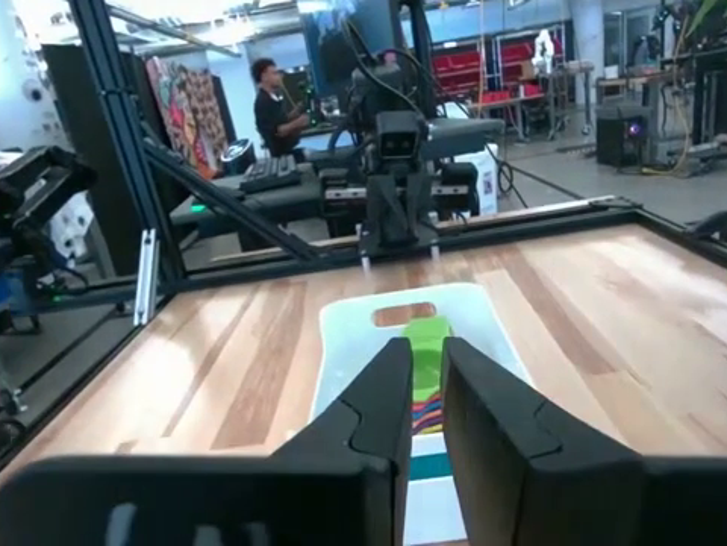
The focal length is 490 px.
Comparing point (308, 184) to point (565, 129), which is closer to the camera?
point (308, 184)

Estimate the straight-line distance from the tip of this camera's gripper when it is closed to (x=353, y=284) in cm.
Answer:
60.0

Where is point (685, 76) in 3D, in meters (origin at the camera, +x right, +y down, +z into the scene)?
(2.827, -1.722, 4.169)

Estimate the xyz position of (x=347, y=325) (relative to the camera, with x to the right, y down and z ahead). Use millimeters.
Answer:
(-14, 47, 441)

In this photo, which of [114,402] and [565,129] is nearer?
[114,402]

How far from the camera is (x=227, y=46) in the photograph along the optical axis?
4.004m

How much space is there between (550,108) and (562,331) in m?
4.841

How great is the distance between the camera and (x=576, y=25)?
4432 mm

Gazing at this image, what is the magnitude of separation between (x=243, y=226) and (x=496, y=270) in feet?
1.404

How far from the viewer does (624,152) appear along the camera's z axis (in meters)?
4.463

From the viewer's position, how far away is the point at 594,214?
30.04 inches

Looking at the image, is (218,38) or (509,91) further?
(509,91)

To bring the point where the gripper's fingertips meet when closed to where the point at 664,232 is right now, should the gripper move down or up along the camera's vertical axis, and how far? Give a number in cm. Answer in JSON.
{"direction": "up", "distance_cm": 7.6}

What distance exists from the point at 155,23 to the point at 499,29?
2990 mm

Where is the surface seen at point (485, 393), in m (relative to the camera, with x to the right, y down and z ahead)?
(0.019, 0.019, 0.076)

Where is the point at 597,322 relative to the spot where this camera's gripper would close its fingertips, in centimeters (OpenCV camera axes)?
(21.8, 3.0, 36.6)

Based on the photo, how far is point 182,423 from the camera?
17.68 inches

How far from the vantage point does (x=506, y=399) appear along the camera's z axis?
2.89 inches

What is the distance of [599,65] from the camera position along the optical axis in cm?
448.8

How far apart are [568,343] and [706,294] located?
0.574ft

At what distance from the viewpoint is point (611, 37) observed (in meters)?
4.389

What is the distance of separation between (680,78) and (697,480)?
5.285 meters

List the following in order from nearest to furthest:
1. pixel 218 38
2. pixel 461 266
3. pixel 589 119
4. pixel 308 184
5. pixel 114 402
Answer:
pixel 114 402 < pixel 461 266 < pixel 308 184 < pixel 218 38 < pixel 589 119

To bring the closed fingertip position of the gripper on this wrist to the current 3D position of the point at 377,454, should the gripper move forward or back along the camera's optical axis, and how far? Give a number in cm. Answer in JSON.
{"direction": "back", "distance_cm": 5.0}

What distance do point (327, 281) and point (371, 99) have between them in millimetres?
273

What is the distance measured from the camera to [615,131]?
4428 mm

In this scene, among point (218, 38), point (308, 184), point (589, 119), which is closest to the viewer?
point (308, 184)
